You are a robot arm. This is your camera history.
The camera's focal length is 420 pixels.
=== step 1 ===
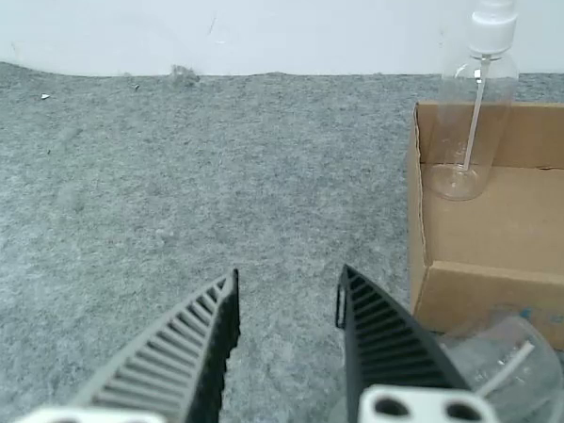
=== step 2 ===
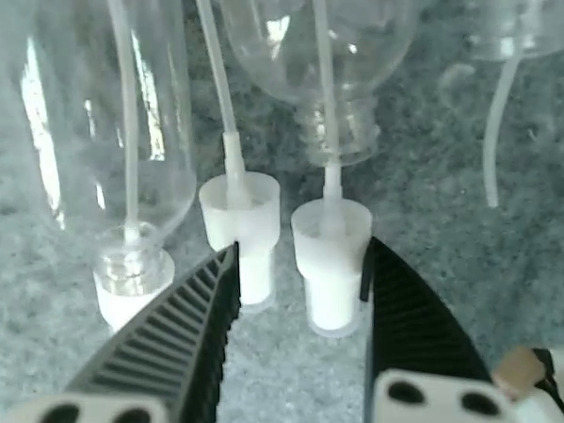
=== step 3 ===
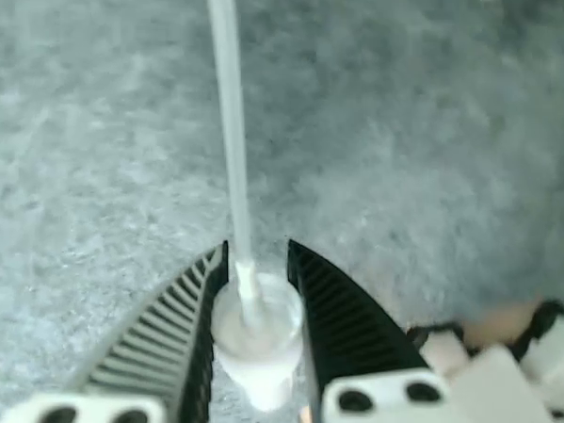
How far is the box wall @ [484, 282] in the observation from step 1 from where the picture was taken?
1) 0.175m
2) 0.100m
1

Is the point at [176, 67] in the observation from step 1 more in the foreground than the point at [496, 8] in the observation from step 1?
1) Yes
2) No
2

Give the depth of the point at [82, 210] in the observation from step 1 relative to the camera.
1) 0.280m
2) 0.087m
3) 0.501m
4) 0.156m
1

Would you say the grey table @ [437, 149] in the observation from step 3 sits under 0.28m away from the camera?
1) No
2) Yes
2

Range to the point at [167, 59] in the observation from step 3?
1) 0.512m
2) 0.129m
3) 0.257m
2

